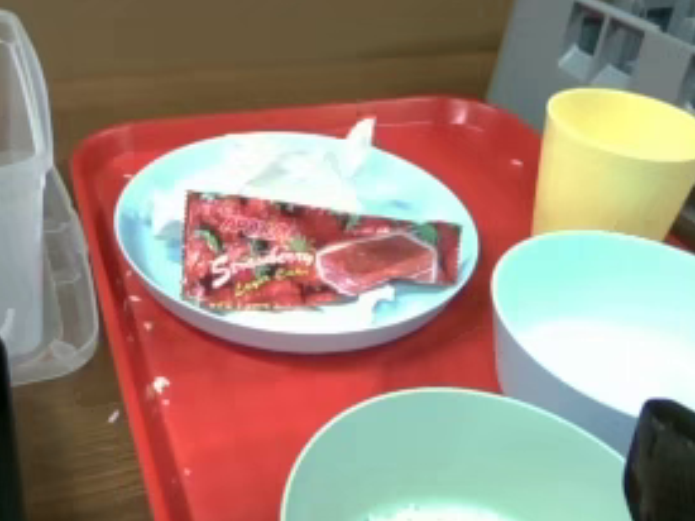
| true width of the red wrapper at x=276, y=254 | 46 millimetres |
| farther of the plate at x=400, y=190 and the red tray at x=231, y=403 | the plate |
| the red wrapper at x=276, y=254 tip-to-tip length | 130 millimetres |
| real distance the plate at x=400, y=190 to the red tray at x=231, y=403 | 183 millimetres |
| the red wrapper at x=276, y=254 depth estimate | 382 millimetres |
